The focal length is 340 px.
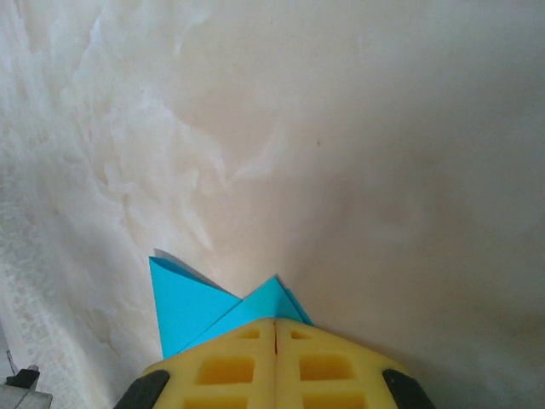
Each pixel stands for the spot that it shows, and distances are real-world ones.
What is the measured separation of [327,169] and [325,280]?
26mm

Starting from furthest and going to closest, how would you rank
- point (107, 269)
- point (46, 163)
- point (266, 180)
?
point (46, 163), point (107, 269), point (266, 180)

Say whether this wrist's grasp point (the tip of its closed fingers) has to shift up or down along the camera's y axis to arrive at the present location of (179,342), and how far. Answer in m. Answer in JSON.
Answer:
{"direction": "down", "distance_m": 0.018}

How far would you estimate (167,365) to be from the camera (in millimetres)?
66

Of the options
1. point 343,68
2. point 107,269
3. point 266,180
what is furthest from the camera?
point 107,269

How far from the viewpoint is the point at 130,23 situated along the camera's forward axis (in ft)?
0.34

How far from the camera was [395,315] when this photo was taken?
69mm

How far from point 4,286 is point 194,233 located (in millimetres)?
485

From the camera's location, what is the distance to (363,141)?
0.06 metres

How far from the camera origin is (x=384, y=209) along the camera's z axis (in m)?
0.07

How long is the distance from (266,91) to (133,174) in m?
0.07

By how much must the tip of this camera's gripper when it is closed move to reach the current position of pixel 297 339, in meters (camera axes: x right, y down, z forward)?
(0.005, -0.005, -0.016)

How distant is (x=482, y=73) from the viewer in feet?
0.16

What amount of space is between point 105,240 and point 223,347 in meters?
0.12

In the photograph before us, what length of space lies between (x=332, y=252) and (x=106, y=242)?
0.13 meters

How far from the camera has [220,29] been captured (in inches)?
3.17

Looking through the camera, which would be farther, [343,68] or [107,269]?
[107,269]

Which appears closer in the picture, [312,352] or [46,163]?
[312,352]

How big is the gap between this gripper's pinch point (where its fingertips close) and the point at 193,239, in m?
0.04

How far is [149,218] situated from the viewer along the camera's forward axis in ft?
0.42

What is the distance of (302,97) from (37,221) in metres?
0.26

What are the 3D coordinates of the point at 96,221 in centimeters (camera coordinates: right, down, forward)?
(-8.8, 0.6, 16.6)

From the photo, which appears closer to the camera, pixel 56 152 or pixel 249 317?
pixel 249 317

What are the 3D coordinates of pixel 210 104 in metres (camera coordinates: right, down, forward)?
(-0.017, -0.028, 0.089)

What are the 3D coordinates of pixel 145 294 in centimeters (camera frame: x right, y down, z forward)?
(-5.7, 3.8, 14.9)

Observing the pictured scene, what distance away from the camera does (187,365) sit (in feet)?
0.22

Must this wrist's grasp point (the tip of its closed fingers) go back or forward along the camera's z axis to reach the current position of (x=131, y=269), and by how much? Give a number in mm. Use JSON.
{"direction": "forward", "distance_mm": 59}
